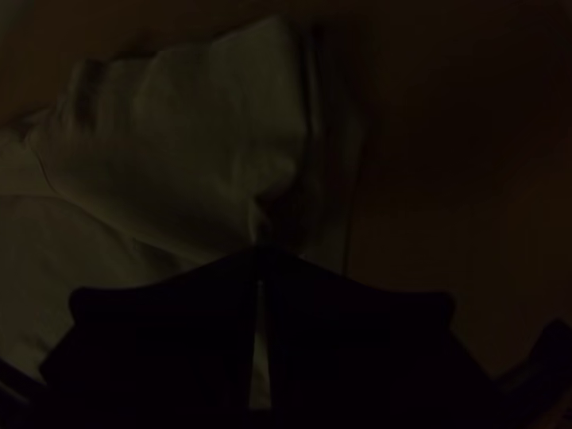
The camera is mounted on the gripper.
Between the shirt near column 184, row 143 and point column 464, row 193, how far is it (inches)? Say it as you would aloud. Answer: Six inches
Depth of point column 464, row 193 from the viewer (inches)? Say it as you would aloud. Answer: Five inches
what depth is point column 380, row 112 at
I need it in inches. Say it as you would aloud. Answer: Five inches
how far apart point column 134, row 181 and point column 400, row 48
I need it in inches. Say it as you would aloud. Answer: Seven inches
